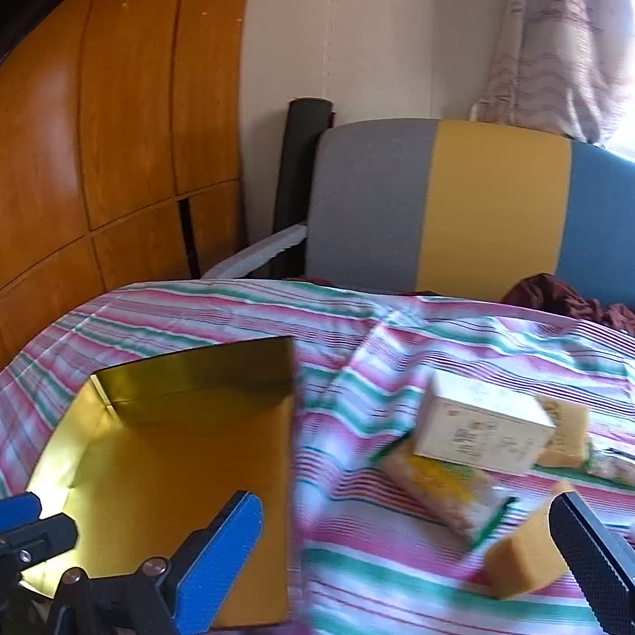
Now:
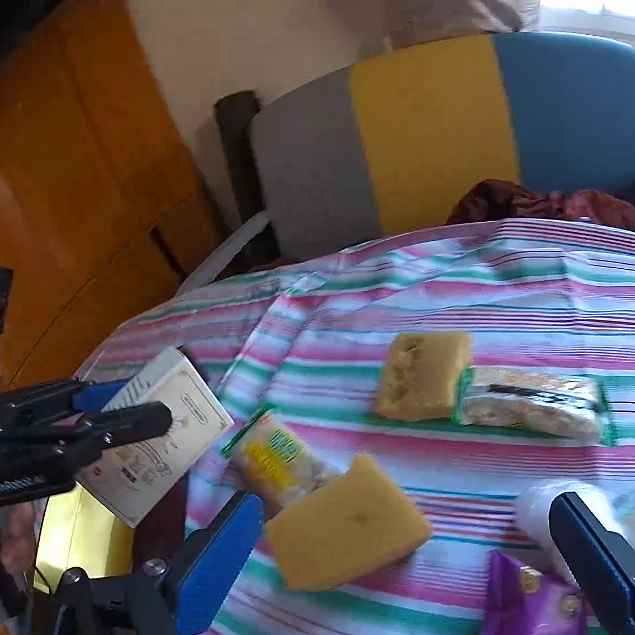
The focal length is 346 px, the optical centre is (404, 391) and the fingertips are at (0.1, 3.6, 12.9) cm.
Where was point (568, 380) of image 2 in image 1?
out of view
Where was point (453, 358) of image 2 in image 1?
[584, 424]
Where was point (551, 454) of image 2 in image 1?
[634, 500]
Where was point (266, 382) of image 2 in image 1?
[382, 403]
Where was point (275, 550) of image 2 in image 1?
[518, 560]
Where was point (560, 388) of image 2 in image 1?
out of view
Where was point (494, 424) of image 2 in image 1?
[602, 476]
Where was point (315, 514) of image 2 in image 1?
[540, 529]
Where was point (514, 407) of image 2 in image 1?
[623, 465]
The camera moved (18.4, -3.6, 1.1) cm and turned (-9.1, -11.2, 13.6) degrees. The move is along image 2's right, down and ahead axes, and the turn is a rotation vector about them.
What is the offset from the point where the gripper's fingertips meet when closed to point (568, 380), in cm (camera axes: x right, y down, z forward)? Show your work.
Same point in image 1: out of view, so can't triangulate
Estimated depth ≈ 21.9 cm
Right of the camera ≈ 11.3 cm
Down from the camera ≈ -0.8 cm
Offset = (right, down, depth) - fingertips = (11.3, -0.8, 21.9) - (0.1, 3.6, 12.9) = (11.2, -4.4, 9.0) cm
Is that point where the fingertips would close? no
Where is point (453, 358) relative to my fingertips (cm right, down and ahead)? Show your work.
Same point in image 1: (584, 424)
Lens distortion: too large to triangulate
Estimated depth ≈ 24.0 cm
Right of the camera = (x - centre x) · depth / focal length = (453 - 404) · 24.0 / 346 = 3.4 cm
Down from the camera = (y - centre y) · depth / focal length = (358 - 391) · 24.0 / 346 = -2.3 cm
Offset = (right, down, depth) - fingertips = (3.4, -2.3, 24.0) - (0.1, 3.6, 12.9) = (3.3, -5.9, 11.1) cm
Is that point where the fingertips would close? no
